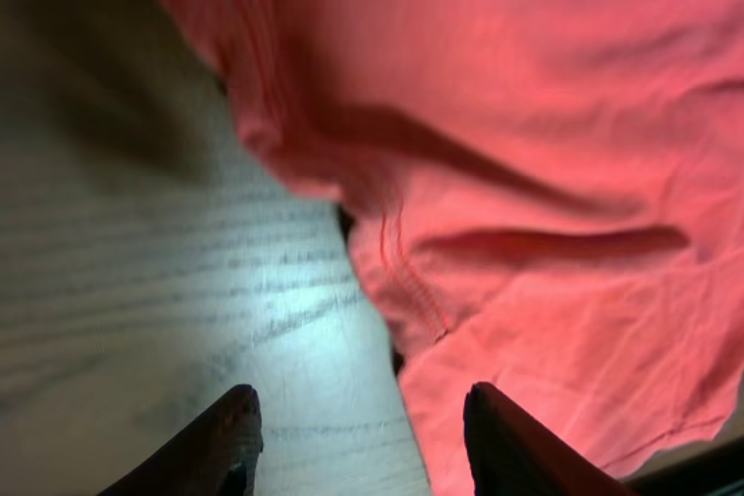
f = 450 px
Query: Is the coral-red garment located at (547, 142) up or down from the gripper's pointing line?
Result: up
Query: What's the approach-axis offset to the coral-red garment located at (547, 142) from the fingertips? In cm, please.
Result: 8.3 cm
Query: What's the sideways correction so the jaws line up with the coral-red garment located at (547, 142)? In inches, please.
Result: right 2.5 in
